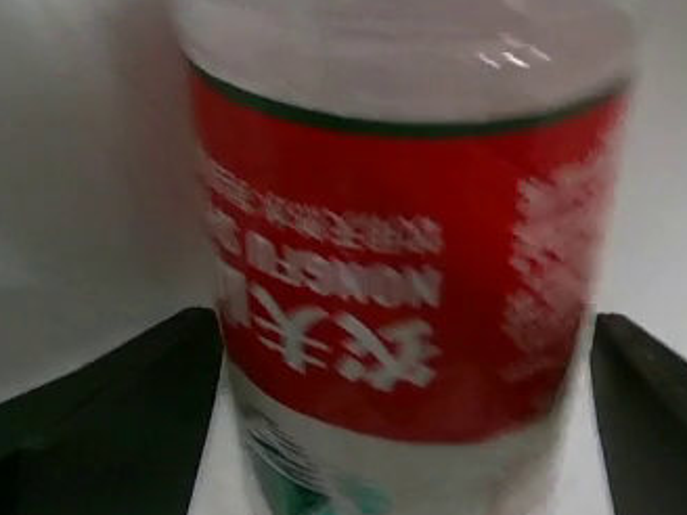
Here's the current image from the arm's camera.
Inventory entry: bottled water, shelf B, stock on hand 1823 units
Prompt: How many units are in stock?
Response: 1823 units

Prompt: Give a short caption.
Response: Red-labelled bottle between gripper fingers

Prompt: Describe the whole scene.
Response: A bottle with a red label and white lettering fills the middle of a blurry close-up, with its writing appearing upside down. Dark gripper fingers sit on either side of it. The background is a plain, pale grey-white surface.

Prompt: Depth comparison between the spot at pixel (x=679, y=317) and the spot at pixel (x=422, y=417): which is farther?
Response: The farther one is the spot at pixel (x=679, y=317).

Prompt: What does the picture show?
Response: It shows a close-up of a red-labelled bottle between two dark gripper fingers against a pale background.

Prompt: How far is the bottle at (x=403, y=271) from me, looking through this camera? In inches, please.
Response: It's 4.0 inches away.

